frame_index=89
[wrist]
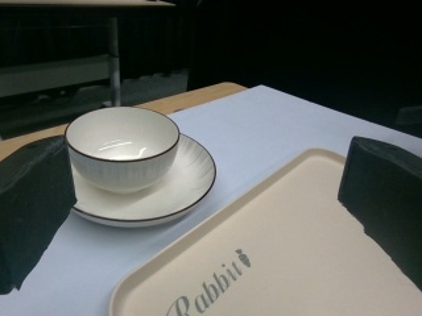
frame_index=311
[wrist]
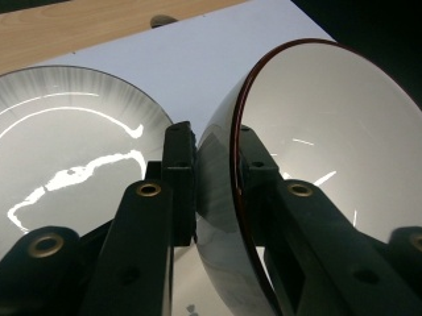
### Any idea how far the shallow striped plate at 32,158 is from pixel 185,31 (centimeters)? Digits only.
25.3

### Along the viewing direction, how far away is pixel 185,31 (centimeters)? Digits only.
37.2

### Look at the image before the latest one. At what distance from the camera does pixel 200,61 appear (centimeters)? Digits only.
139.4

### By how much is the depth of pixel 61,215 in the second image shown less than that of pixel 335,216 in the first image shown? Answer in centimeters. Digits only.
12.8

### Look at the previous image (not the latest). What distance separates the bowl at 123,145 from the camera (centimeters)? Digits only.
34.8

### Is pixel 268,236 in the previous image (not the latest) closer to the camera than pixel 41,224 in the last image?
no

